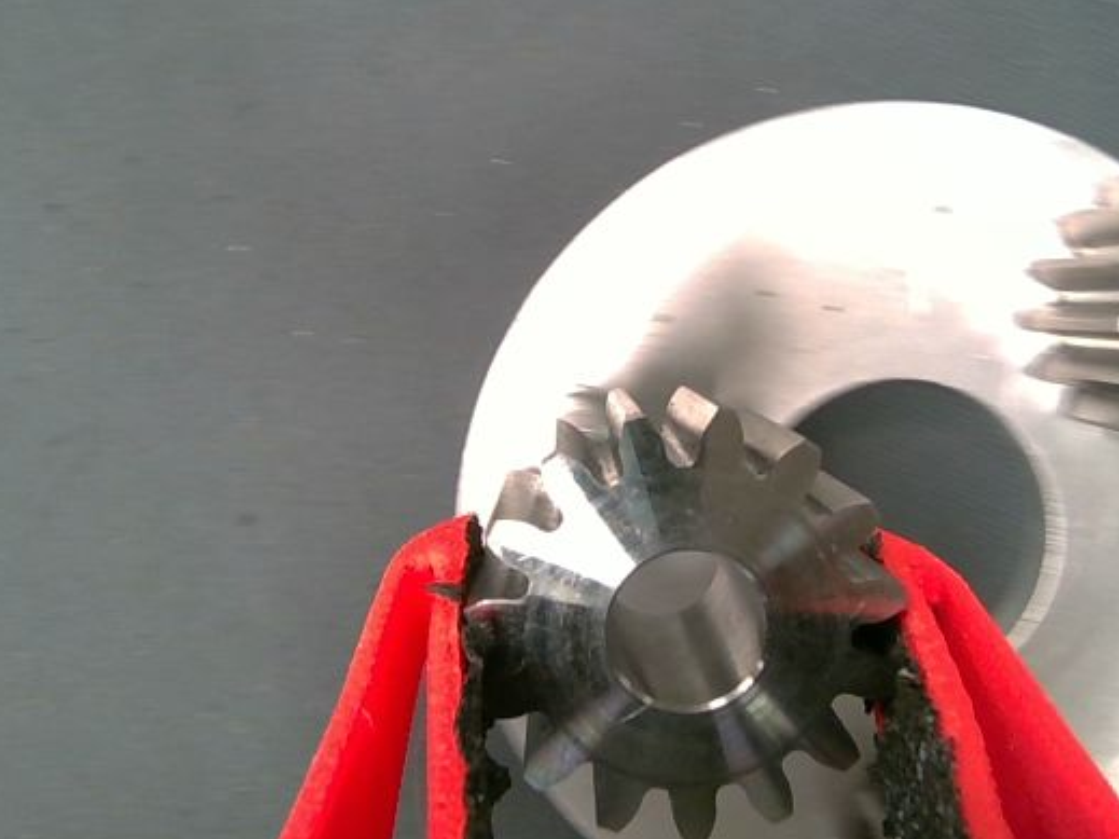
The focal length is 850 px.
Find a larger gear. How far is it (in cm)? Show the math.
Position in the image: (671, 622)
Edge pixels: (487, 548), (880, 698)
Size in the image = sqrt((880 - 487)**2 + (698 - 548)**2) = 421 px
True size ~ 4.1 cm
Distance from the camera = focal length * true size / size in the image = 850 * 4.1 / 421 = 8.3 cm
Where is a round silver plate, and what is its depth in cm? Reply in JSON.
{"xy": [820, 255], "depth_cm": 13.3}
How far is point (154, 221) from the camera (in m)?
0.137
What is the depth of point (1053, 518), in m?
0.137
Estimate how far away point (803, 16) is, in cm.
13.9
